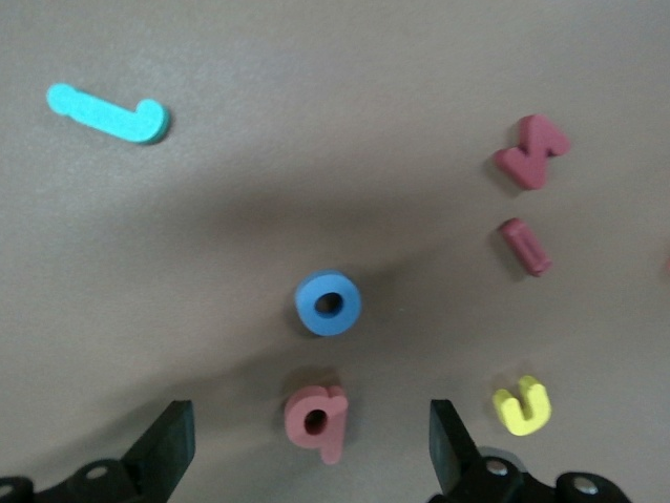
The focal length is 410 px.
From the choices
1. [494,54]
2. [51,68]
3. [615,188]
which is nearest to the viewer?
[51,68]

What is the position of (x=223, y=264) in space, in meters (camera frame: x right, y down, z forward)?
(-0.042, 0.005, 0.153)

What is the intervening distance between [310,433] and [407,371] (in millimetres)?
50

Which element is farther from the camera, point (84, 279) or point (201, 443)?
point (201, 443)

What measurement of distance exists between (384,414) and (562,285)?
0.102 metres

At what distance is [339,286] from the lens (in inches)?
6.22

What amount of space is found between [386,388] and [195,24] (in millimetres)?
159

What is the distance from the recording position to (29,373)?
146mm

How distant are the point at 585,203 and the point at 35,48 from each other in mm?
218

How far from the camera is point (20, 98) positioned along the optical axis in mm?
130

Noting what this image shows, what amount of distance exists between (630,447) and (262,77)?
0.860 feet

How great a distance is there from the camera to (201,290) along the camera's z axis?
15.3cm

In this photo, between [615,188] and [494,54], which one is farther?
[615,188]

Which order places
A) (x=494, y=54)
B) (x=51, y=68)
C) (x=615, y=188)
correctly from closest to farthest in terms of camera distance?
(x=51, y=68) < (x=494, y=54) < (x=615, y=188)

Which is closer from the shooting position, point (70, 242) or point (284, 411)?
point (70, 242)

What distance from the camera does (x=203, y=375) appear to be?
0.525 ft

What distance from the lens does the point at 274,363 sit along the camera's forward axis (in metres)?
0.165

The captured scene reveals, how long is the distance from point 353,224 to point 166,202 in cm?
6.9

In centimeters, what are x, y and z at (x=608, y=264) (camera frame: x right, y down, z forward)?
(13.0, 0.6, 19.1)

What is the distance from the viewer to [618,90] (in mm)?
174

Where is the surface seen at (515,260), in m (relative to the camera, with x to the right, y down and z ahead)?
(0.080, 0.004, 0.180)

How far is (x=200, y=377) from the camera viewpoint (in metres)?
0.160

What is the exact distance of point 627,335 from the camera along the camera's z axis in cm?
20.2
